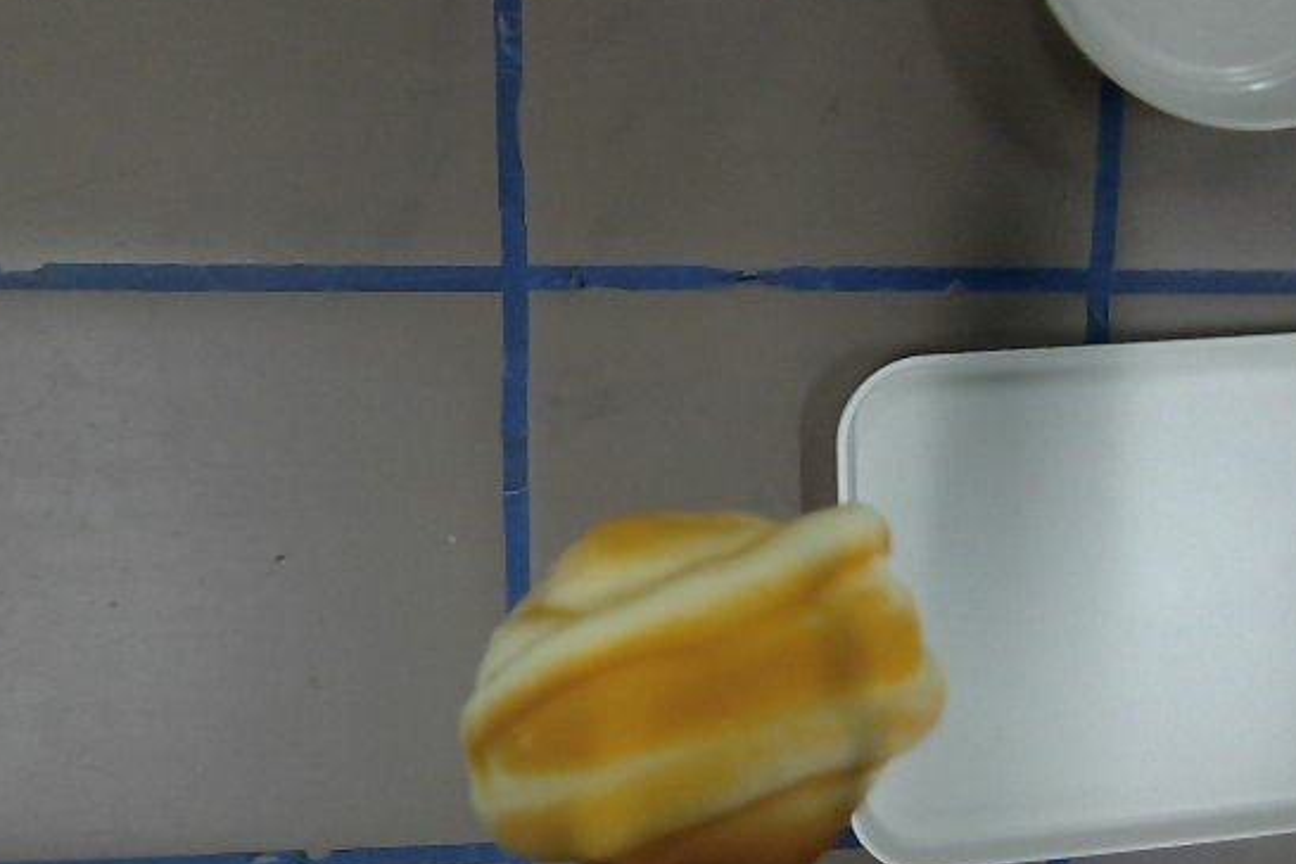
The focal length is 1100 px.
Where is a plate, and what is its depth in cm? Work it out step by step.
Pixel: (1126, 518)
Endpoints: (1099, 347), (1123, 847)
Span in pixels = √((1123 - 1099)² + (847 - 347)²) = 501 px
Real span ≈ 22.1 cm
Distance = focal length · real span / span in pixels = 1100 · 22.1 / 501 = 48.5 cm
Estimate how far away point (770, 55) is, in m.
0.422
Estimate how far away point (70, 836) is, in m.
0.446
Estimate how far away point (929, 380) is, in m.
0.445
